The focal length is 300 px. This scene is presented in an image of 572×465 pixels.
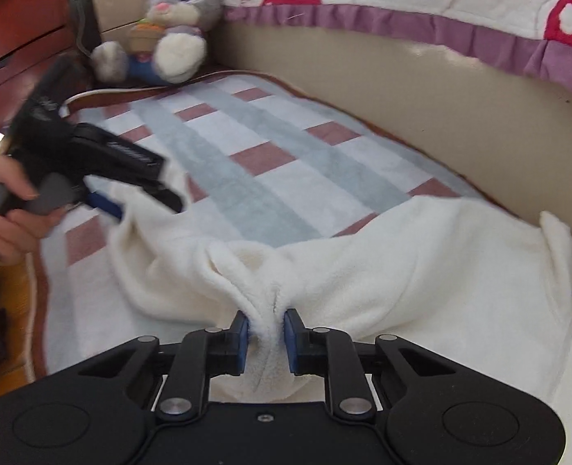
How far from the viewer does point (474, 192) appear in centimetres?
34.7

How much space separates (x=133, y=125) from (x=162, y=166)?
15.26 inches

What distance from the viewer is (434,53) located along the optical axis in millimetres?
312

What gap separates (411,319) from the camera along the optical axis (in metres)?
0.178

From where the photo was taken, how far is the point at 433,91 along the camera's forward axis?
13.68 inches

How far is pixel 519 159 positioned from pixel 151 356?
0.409 m

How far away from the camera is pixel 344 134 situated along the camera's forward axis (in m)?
0.443

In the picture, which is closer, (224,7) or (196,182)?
(196,182)

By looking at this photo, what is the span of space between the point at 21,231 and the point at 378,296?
10.01 inches

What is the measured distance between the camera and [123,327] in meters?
0.228

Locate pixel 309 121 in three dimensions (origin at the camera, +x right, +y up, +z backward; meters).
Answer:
(0.039, 0.182, -0.474)

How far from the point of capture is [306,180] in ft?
1.186

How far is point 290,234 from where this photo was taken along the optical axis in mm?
298

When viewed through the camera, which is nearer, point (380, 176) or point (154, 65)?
point (380, 176)

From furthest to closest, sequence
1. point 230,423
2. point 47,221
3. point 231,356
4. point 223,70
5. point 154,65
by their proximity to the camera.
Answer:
point 223,70 → point 154,65 → point 47,221 → point 231,356 → point 230,423

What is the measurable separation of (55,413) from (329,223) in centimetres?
28.8

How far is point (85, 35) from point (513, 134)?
0.985 metres

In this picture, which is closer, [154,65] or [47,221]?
[47,221]

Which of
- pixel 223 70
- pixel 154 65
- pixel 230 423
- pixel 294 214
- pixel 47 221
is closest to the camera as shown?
pixel 230 423

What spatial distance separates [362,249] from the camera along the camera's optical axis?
184 mm

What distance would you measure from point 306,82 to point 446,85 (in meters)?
0.301

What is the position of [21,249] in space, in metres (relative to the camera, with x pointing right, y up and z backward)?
(-0.205, -0.010, -0.170)

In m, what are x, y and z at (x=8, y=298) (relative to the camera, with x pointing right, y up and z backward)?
(-0.324, -0.072, -0.239)
